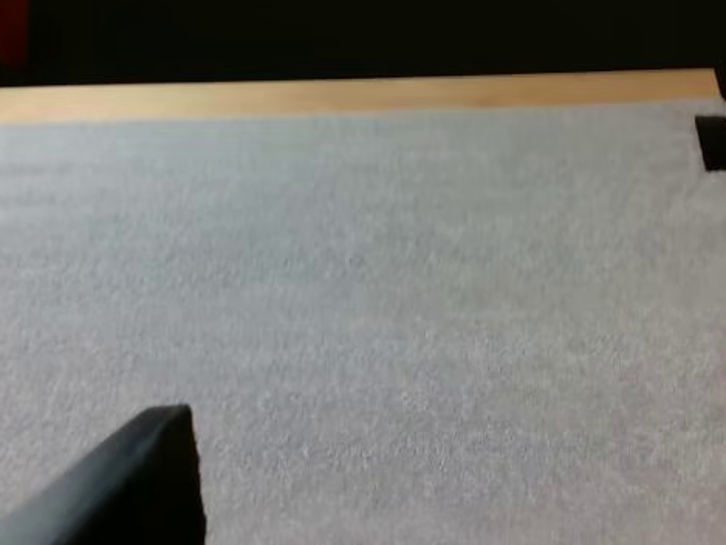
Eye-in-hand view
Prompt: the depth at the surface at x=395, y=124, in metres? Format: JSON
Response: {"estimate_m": 0.776}

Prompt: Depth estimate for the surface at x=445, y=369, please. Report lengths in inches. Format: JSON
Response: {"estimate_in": 22.4}

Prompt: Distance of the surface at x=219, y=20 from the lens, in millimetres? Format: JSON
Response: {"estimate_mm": 1231}

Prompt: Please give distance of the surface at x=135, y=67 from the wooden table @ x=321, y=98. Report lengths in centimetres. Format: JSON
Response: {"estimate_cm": 57.1}

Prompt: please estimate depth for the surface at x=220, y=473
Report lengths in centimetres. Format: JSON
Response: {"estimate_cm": 53.6}

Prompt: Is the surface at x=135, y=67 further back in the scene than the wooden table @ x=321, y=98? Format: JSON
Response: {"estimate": true}

